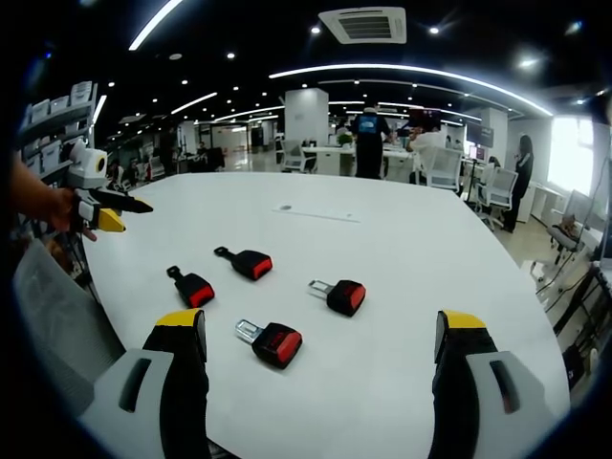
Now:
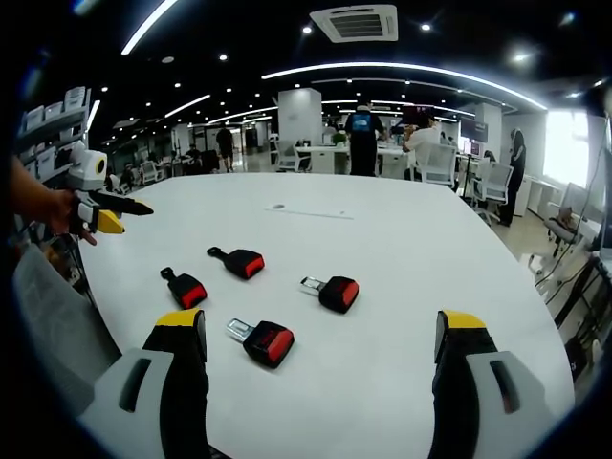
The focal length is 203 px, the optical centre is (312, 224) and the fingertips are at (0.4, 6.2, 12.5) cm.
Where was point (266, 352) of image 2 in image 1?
[275, 354]
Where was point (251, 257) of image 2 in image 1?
[259, 258]
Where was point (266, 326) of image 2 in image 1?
[275, 328]
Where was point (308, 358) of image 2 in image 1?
[314, 359]
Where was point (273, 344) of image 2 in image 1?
[282, 346]
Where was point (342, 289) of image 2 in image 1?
[350, 292]
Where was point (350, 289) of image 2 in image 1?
[357, 292]
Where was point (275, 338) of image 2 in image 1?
[285, 339]
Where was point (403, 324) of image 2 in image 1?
[406, 328]
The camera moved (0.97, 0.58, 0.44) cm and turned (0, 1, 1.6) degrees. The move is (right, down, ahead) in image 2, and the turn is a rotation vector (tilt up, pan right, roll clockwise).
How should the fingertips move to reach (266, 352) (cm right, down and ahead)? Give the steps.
Same point in image 1: (275, 354)
Lens distortion: too large to triangulate
Depth by eye ≈ 18.7 cm
Right of the camera ≈ -5.1 cm
Down from the camera ≈ 14.2 cm
From the fingertips = (right, down, depth) - fingertips = (-5.1, 14.2, 18.7) - (0.4, 6.2, 12.5) = (-5.5, 8.0, 6.2) cm
Would the fingertips close on that exact spot? no
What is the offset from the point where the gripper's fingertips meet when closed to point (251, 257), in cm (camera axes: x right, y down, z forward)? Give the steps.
Same point in image 1: (259, 258)
Lens distortion: small
Corrected for the turn = (259, 258) rotated by (0, -1, -1.6) degrees = (256, 260)
Shift in x = 256 - 251 = 5 px, too small to triangulate
Depth by eye ≈ 35.9 cm
Right of the camera ≈ -11.2 cm
Down from the camera ≈ 6.1 cm
From the fingertips = (right, down, depth) - fingertips = (-11.2, 6.1, 35.9) - (0.4, 6.2, 12.5) = (-11.6, -0.1, 23.4) cm
Would the fingertips close on that exact spot? no
